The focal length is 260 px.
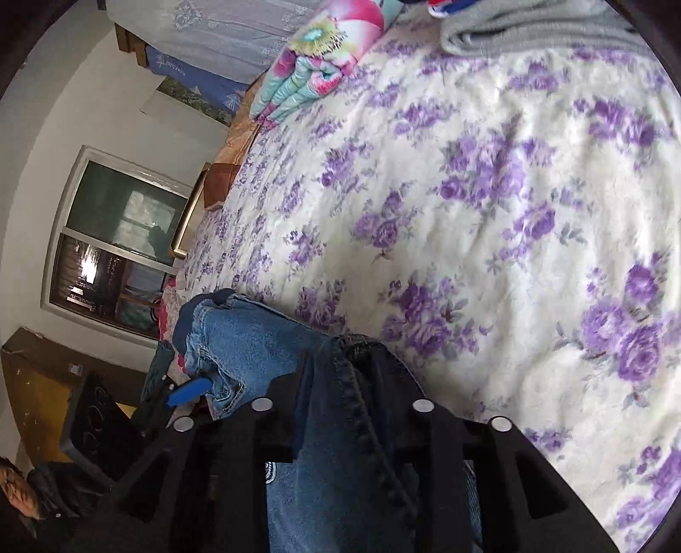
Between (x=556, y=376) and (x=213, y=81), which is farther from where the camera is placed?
(x=213, y=81)

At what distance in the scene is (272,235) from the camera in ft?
0.96

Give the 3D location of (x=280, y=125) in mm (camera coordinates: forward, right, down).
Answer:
(488, -139, -366)

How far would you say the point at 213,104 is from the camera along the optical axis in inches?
45.88

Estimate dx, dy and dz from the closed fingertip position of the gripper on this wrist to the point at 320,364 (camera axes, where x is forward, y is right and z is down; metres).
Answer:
(-0.001, -0.012, 0.001)

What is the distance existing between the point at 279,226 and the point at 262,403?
0.790ft

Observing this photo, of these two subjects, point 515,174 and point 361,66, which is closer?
point 515,174

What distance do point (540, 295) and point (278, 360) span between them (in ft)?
0.50

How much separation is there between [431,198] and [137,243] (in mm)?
1935

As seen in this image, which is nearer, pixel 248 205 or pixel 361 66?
pixel 361 66

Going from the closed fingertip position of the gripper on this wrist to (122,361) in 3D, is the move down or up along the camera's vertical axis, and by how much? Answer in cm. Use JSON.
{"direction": "down", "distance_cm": 48.5}

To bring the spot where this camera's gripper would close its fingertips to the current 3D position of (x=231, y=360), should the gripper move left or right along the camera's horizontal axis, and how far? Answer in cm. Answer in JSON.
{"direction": "left", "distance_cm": 9.3}

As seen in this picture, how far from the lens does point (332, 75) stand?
11.86 inches

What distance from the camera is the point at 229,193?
0.61 m

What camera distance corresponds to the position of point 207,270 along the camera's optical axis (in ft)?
1.83

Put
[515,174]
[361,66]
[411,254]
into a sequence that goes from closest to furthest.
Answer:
[515,174] → [411,254] → [361,66]

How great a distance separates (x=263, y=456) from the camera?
62 mm

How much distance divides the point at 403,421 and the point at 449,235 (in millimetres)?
100

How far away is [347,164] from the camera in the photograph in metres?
0.23

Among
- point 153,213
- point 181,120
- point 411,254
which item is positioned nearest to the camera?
point 411,254

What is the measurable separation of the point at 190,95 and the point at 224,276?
1.57 metres

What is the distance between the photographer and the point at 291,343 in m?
0.16

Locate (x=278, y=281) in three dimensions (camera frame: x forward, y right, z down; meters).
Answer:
(0.262, -0.066, -0.009)

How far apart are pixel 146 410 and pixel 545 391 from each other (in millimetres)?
327

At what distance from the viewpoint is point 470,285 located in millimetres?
114

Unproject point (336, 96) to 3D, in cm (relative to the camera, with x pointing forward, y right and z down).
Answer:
(28.6, -0.9, -26.3)

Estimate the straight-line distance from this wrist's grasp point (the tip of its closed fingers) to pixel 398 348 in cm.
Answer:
3.0
